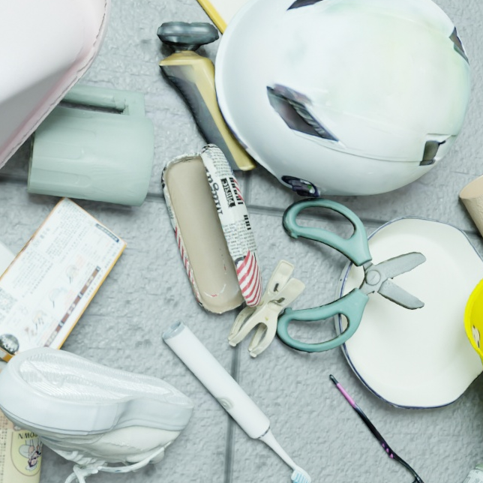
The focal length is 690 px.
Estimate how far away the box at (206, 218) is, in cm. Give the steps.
Endpoints: (191, 154), (236, 308)
Physical span ≈ 15.4 cm
Span in the image = √((236 − 191)² + (308 − 154)²) = 160 px
Depth = focal length × physical span / span in the image = 690 × 15.4 / 160 = 66.4 cm
